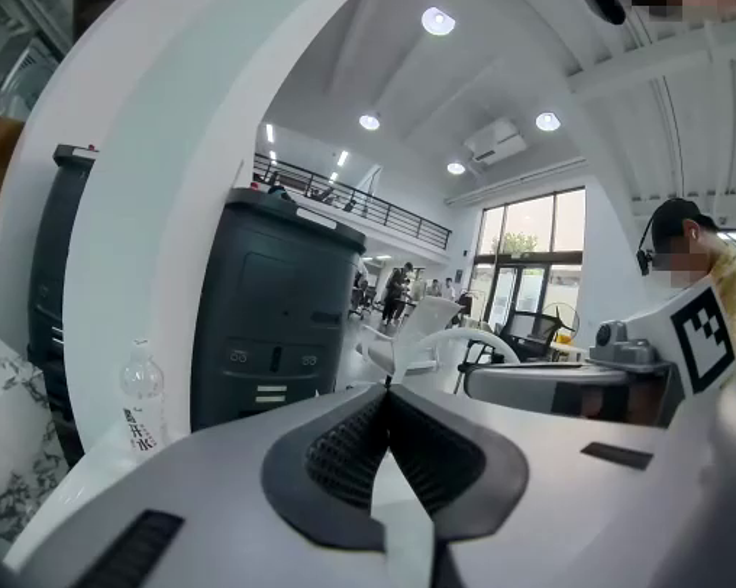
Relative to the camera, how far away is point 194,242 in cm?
39.2

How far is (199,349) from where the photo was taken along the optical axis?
1.768ft

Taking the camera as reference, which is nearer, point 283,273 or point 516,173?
point 283,273

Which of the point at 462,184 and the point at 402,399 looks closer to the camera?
the point at 402,399

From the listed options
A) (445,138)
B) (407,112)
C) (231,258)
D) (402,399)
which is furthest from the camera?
(445,138)

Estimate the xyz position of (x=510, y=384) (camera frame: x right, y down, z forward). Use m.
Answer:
(0.087, 0.058, 0.115)

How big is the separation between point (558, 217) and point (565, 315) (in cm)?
227.8

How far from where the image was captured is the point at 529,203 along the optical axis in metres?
4.513

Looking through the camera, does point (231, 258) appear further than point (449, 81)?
No

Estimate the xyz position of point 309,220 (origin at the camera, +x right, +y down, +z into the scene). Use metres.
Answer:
(-0.170, -0.207, 0.600)

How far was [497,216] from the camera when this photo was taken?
544.0 centimetres

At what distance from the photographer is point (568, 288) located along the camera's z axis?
3533 mm

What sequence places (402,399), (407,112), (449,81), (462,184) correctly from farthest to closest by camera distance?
(462,184) > (407,112) > (449,81) > (402,399)

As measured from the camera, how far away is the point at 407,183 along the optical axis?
19.784 feet

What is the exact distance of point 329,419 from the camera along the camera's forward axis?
3.11 inches

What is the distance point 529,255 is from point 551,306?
1386 mm

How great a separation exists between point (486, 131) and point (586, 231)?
3094 millimetres

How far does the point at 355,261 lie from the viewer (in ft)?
2.644

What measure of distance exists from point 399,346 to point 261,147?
20.300ft

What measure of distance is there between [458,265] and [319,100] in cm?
596.7

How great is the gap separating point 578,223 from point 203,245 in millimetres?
5798

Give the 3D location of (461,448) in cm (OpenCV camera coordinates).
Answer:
(3.1, 5.3, 6.3)

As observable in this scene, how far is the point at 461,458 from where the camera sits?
0.205ft
